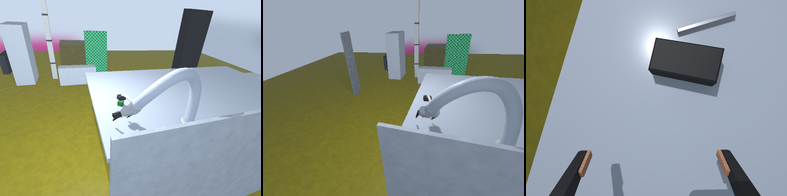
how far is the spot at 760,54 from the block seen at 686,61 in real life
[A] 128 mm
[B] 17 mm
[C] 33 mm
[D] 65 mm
[D]
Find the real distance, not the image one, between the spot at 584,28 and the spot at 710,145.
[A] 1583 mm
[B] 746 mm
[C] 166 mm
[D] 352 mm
[C]
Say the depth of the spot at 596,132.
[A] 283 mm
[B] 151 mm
[B]
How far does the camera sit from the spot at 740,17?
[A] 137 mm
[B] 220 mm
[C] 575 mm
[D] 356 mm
[A]
